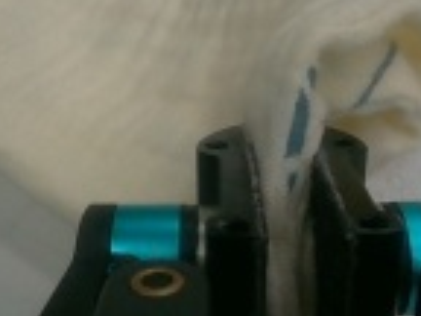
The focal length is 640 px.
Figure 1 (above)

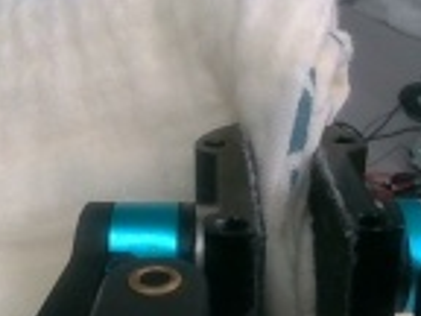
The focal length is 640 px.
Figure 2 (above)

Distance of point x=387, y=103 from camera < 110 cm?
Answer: No
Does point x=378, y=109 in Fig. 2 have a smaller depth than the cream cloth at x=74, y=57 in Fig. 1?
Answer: No
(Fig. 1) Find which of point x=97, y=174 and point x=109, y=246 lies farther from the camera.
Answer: Point x=97, y=174
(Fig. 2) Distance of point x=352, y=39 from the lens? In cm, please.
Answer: 214.5 cm
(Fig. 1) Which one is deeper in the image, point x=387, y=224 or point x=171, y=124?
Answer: Point x=171, y=124
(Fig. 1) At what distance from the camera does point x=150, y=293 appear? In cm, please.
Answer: 6.5 cm
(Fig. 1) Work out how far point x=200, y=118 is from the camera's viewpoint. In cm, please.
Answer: 14.2 cm
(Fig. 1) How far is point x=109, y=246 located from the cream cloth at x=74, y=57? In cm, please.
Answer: 9.7 cm
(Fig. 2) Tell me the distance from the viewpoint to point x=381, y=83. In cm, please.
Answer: 196.7 cm
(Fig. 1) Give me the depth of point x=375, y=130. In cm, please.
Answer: 13.5 cm
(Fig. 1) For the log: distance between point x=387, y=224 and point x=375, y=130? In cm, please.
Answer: 6.0 cm
